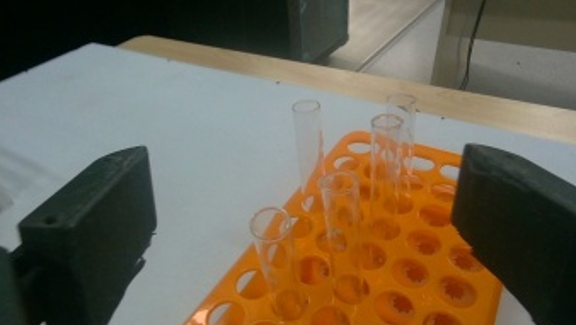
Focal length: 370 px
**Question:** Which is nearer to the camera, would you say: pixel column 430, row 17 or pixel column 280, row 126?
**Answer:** pixel column 280, row 126

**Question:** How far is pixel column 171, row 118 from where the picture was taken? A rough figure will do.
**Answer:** 43cm

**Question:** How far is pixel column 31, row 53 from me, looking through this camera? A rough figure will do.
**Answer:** 81cm

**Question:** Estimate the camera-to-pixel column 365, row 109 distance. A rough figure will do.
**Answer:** 41cm

